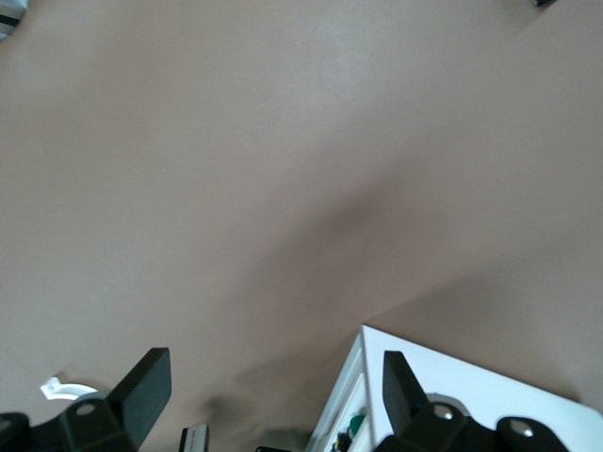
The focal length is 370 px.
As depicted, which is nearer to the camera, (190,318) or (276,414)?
(190,318)

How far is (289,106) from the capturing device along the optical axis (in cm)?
42.5

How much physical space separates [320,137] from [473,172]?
186 mm

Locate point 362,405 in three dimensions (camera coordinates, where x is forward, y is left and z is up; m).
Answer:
(0.457, -0.074, -0.225)

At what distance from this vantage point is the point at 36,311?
1.806ft

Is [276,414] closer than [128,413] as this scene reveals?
No

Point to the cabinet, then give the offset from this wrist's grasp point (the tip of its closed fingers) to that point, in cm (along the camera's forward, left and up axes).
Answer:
(471, 383), offset (29.9, -22.5, -14.0)

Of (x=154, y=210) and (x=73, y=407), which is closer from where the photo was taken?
(x=73, y=407)

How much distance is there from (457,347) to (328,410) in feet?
0.688

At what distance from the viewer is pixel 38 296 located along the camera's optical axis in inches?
21.32

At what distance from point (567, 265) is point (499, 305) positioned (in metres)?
0.095

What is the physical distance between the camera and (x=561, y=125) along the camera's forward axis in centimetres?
40.5

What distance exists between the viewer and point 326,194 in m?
0.454

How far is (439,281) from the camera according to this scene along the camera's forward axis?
1.563 ft

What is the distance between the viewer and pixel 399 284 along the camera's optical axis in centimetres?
48.3

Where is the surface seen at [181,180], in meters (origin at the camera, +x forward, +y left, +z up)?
(0.465, 0.157, 0.060)

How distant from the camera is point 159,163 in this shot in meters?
0.461

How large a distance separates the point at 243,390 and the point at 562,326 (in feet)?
1.510
